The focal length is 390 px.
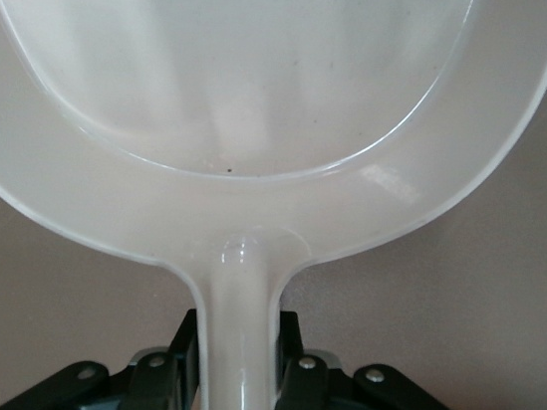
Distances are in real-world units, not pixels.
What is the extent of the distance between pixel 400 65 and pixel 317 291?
12.1 centimetres

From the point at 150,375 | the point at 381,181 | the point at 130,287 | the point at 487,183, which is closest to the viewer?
the point at 150,375

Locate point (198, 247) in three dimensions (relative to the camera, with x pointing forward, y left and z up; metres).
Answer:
(0.147, 0.028, -0.016)

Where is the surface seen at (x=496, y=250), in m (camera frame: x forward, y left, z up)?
(0.204, -0.117, -0.024)

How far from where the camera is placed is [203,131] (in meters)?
0.172

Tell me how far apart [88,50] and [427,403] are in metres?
0.176

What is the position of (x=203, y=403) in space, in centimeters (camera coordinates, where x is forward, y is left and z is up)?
(13.5, 2.5, -7.0)

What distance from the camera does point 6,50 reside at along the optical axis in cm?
15.2

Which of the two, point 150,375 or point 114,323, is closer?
point 150,375

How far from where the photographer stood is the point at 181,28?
0.519ft

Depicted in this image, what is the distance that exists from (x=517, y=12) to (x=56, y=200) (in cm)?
18.0

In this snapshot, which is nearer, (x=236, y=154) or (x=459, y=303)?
(x=236, y=154)

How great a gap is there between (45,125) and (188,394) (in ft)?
0.393

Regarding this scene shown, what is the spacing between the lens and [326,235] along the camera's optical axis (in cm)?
15.0

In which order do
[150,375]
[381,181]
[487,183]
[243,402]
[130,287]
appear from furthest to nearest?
[130,287], [487,183], [381,181], [243,402], [150,375]

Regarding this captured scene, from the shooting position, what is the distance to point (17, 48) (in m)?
0.156

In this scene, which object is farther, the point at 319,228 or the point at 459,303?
the point at 459,303

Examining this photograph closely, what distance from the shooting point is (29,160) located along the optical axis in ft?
0.466

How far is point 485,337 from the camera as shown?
0.223 m

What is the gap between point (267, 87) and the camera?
167 mm

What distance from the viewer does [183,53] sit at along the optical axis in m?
0.162

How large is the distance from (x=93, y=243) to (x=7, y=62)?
8.5 centimetres

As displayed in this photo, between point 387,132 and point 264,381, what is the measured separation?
4.47 inches
